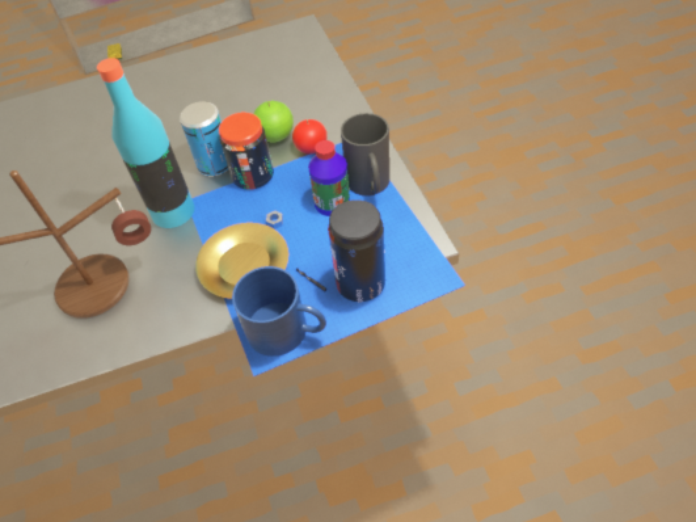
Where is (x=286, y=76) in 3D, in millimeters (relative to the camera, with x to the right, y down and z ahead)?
(-127, -380, 1248)

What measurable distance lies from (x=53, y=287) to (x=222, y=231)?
28.5cm

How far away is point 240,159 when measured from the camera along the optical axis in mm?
997

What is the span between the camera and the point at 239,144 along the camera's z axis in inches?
38.39

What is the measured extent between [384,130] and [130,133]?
1.290 feet

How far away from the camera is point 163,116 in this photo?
120.3cm

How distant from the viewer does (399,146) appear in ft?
7.389

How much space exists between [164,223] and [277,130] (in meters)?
0.259

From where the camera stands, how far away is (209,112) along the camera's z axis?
3.312 ft

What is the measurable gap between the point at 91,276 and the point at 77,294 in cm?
3.6

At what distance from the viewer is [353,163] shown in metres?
0.981

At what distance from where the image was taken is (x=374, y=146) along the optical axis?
947mm

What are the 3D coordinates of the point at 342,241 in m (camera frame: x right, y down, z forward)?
(-0.007, -0.026, 0.801)

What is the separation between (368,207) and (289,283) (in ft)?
0.512

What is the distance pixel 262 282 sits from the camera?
869mm

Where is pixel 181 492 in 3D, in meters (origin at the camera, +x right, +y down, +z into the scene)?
(-0.424, 0.587, 1.563)

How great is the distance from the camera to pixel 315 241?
3.230 ft
